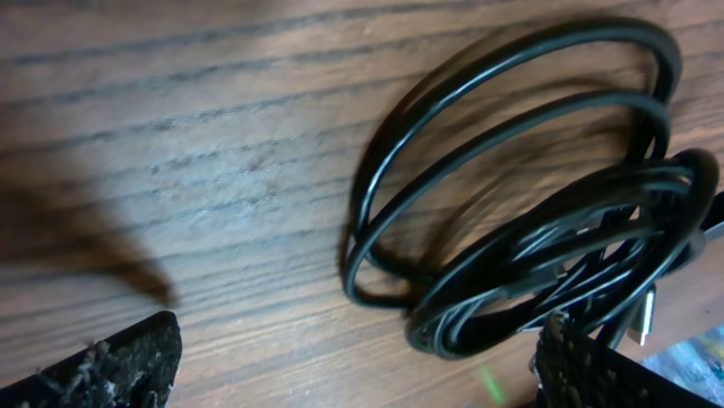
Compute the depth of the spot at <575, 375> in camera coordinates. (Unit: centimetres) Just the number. 8
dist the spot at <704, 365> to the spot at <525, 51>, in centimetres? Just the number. 100
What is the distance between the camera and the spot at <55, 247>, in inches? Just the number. 3
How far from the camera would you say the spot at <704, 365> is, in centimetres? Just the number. 74
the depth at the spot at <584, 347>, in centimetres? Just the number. 8
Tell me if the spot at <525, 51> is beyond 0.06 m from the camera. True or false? true
